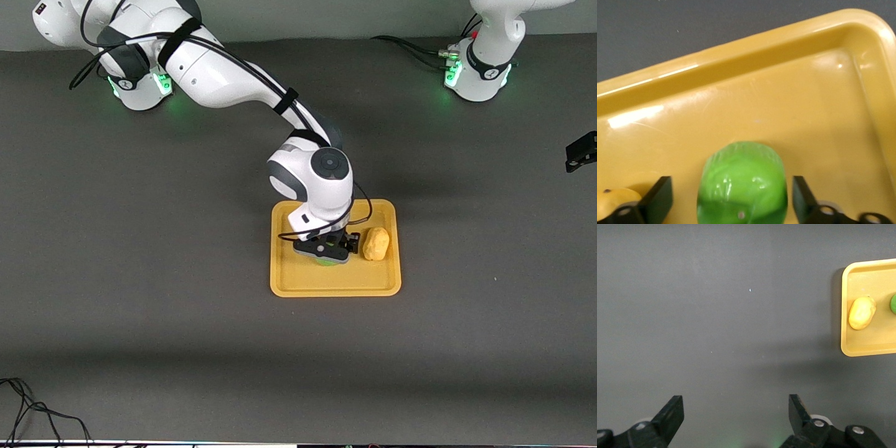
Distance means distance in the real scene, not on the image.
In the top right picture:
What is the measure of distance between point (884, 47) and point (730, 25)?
5.37 inches

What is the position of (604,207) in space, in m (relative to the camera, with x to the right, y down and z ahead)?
(-0.104, 0.071, 0.156)

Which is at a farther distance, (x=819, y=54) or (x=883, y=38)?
(x=819, y=54)

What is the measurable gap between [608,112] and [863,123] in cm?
24.3

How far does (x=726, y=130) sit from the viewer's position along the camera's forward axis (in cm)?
20.4

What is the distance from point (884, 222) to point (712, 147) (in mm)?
143

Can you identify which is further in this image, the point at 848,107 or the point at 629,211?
the point at 848,107

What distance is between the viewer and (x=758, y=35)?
181mm

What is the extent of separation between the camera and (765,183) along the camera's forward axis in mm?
134

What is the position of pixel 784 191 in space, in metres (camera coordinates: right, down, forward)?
(0.025, 0.052, 0.142)

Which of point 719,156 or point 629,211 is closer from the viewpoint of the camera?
point 629,211

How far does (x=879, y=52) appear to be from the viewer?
181mm

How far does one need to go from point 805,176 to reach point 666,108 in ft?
0.480

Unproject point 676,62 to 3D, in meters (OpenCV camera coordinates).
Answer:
(-0.060, -0.043, 0.185)

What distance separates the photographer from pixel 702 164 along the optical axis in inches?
8.05

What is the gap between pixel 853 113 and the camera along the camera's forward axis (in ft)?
0.651

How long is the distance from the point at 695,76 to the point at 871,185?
18.7cm

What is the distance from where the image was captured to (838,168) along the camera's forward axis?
19.7cm

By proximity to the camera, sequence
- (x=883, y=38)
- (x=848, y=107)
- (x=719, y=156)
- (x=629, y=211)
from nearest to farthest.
1. (x=629, y=211)
2. (x=719, y=156)
3. (x=883, y=38)
4. (x=848, y=107)

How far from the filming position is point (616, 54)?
213 millimetres

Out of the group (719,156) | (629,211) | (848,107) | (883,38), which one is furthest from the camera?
(848,107)

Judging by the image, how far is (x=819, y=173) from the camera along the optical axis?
198 millimetres

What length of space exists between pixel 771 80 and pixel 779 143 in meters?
0.059
